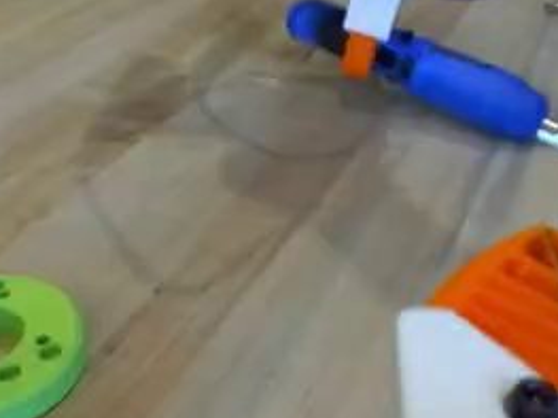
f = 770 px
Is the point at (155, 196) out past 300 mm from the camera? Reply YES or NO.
YES
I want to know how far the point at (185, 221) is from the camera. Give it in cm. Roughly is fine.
I'd estimate 47 cm.
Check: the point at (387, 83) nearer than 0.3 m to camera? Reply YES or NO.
NO
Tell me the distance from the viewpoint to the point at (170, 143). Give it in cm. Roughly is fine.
Estimated at 54 cm.
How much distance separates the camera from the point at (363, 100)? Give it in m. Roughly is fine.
Somewhere near 0.60 m.
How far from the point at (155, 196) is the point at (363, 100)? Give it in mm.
The distance is about 195 mm.
